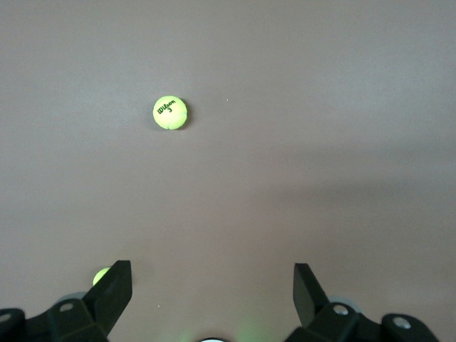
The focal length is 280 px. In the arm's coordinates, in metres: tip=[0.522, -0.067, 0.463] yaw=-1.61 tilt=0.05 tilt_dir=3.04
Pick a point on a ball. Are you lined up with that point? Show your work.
Ball: at (169, 110)
Where the gripper would land: (226, 171)
Gap right in the picture ≈ -0.108 m
Gap up in the picture ≈ 0.135 m
Picture right, in the arm's axes = (cos(yaw), sin(yaw)) = (cos(-1.61), sin(-1.61)) = (-0.039, -0.999)
Picture up, in the arm's axes = (-sin(yaw), cos(yaw)) = (0.999, -0.039)
Move = gap right × picture right + gap up × picture up = -0.108 × (-0.039, -0.999) + 0.135 × (0.999, -0.039) = (0.139, 0.103) m
Target = tip + move = (0.522, -0.067) + (0.139, 0.103) = (0.661, 0.036) m
Distance to move = √(0.139² + 0.103²) = 0.173 m
Lined up (within 0.02 m)? 0.173 ≥ 0.02, so no
